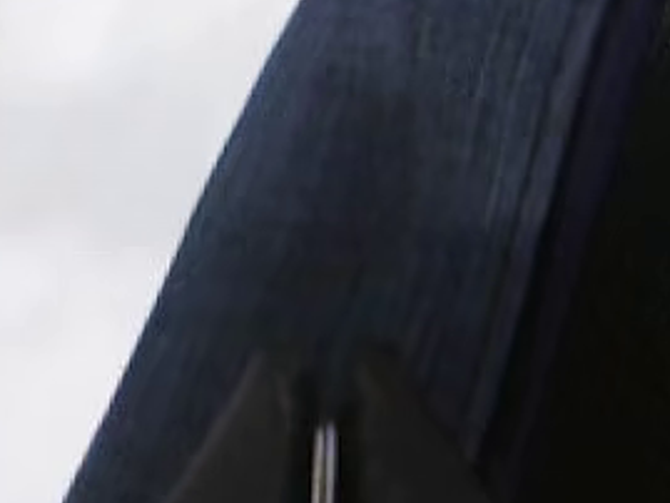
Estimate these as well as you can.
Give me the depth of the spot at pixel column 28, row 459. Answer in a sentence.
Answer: The depth is 494 mm.
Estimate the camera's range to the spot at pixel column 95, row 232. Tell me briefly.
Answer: Roughly 520 mm.
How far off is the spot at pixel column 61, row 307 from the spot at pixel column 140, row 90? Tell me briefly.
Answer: Around 101 mm.
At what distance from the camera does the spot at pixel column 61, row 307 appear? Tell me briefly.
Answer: Somewhere near 517 mm.
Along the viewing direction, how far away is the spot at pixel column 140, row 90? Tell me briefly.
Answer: Approximately 536 mm.
